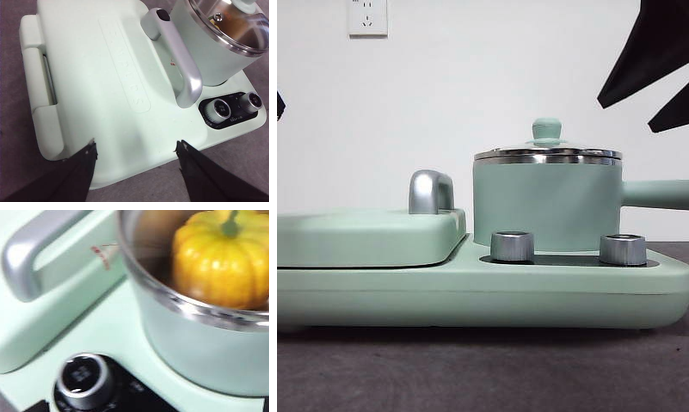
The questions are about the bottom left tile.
Operator: Does the yellow-orange pumpkin located at <230, 256> appear on the left or right relative to the tool tip?
Robot: right
Operator: To have my jaws aim straight at the yellow-orange pumpkin located at <230, 256>, which way in my camera view: up or down?
Robot: up
Operator: How far must I push the gripper forward so the fingertips line up with the yellow-orange pumpkin located at <230, 256>, in m?
Robot: 0.136 m
